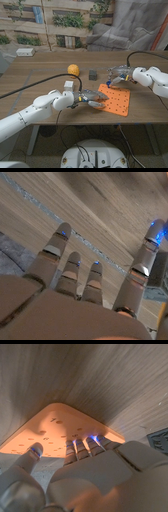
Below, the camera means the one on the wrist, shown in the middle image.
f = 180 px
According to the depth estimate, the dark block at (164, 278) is 23cm from the camera.
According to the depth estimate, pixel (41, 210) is 30cm from the camera.
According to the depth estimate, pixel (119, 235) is 26cm from the camera.
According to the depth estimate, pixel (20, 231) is 43cm from the camera.
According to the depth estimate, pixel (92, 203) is 23cm from the camera.
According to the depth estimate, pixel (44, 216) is 32cm from the camera.
